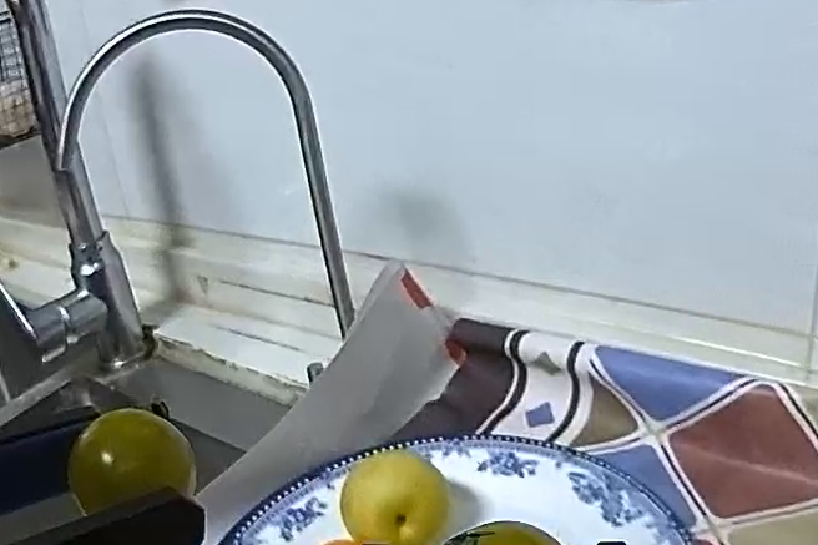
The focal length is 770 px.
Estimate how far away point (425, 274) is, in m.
0.473
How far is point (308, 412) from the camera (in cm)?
37.0
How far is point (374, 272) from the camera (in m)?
0.494
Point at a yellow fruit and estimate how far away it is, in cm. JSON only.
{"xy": [393, 493], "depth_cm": 31.8}
